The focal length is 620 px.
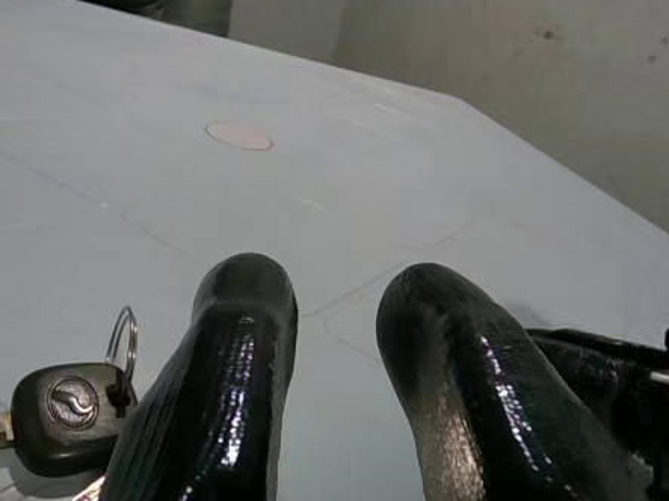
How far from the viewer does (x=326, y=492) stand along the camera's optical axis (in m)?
0.181

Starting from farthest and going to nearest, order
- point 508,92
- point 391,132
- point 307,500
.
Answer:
point 508,92, point 391,132, point 307,500

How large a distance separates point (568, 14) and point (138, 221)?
0.835 meters

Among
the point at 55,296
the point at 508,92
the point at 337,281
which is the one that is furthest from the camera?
the point at 508,92

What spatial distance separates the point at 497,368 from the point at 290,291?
3.9 centimetres

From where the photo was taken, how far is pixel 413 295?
3.60 inches

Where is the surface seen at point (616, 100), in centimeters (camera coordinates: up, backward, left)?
(20.6, -84.1, -38.6)

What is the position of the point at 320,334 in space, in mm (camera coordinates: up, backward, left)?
(-35, -252, 6)

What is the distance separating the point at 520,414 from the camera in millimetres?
64

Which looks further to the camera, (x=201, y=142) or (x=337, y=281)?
(x=201, y=142)

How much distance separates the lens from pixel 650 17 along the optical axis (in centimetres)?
82.1

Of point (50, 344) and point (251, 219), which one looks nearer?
point (50, 344)

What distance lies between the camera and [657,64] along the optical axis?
80.9cm

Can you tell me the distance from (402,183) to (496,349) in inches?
15.50

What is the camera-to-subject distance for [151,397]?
0.069m

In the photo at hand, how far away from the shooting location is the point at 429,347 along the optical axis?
0.270 feet

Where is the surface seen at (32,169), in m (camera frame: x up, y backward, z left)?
(0.041, -0.298, 0.155)

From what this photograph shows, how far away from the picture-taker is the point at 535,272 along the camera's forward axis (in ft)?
1.258

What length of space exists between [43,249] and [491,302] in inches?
8.30

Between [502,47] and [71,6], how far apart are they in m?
0.683

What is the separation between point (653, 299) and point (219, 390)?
0.400 m

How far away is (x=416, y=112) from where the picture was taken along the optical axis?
2.425ft

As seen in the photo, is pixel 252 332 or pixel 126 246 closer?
pixel 252 332
